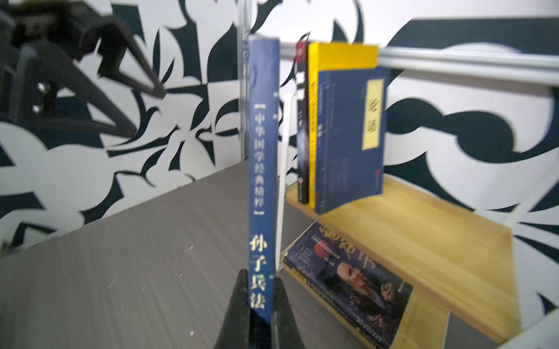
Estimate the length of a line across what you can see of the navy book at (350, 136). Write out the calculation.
Physical size ≈ 18.0 cm
Edges: (349, 201), (353, 69)
Apparent size = √((353 − 349)² + (201 − 69)²) = 132 px
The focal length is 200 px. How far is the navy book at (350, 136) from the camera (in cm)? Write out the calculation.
Distance = focal length × physical size / apparent size = 200 × 18.0 / 132 = 27.3 cm
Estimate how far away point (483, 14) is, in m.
0.304
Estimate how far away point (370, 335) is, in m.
0.308
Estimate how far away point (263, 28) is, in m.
0.615
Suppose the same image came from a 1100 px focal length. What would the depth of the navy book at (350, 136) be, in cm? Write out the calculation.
Distance = focal length × physical size / apparent size = 1100 × 18.0 / 132 = 150.0 cm
